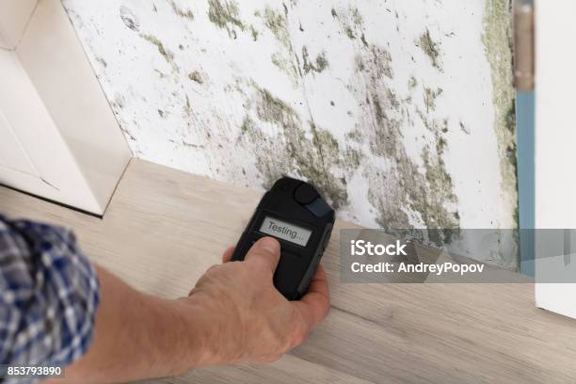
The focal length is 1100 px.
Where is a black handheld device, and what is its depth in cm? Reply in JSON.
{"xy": [291, 232], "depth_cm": 117.3}
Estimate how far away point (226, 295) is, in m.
1.042
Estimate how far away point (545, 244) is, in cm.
109.5
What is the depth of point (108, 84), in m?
1.204
